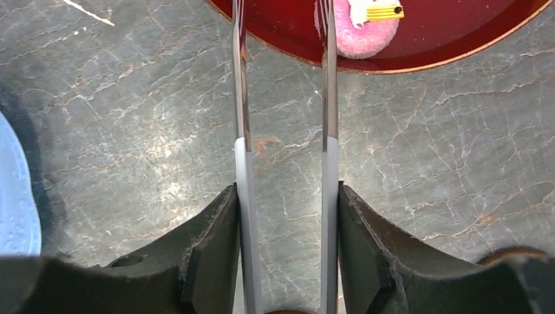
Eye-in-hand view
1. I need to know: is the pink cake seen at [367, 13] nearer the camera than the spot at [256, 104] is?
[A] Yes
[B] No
A
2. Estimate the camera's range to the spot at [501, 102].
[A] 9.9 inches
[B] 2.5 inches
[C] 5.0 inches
A
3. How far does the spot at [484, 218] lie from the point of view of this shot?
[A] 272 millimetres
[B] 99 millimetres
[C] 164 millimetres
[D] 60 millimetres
A
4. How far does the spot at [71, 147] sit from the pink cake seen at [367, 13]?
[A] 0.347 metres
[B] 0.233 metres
B
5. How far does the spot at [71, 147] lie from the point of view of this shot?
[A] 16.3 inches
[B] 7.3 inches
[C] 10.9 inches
C
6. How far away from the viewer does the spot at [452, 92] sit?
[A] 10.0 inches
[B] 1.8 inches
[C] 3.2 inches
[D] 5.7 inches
A
